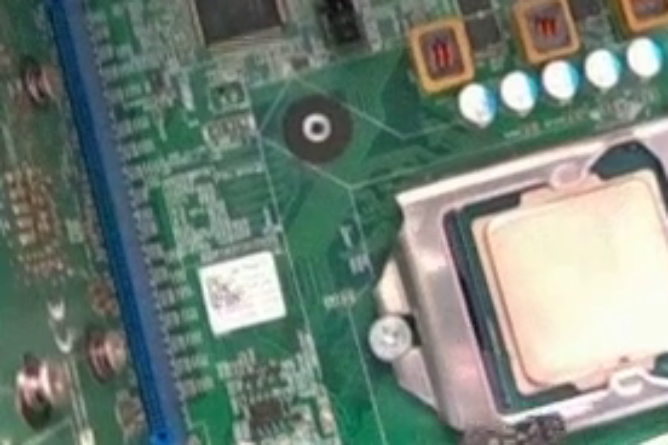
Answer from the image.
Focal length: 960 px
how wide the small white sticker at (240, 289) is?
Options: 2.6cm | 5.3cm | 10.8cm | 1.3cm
1.3cm
